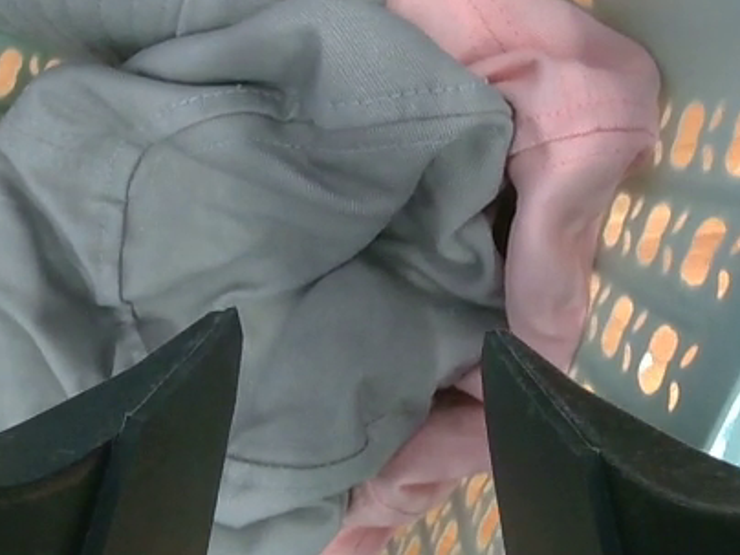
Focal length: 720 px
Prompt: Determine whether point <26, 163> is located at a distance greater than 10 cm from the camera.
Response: Yes.

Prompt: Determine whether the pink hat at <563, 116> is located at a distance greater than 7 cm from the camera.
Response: Yes.

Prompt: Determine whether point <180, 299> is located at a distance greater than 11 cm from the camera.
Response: Yes.

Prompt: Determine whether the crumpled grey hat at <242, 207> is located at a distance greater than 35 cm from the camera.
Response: No.

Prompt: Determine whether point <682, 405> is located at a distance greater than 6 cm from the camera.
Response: Yes.

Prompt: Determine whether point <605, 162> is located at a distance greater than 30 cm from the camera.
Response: No.

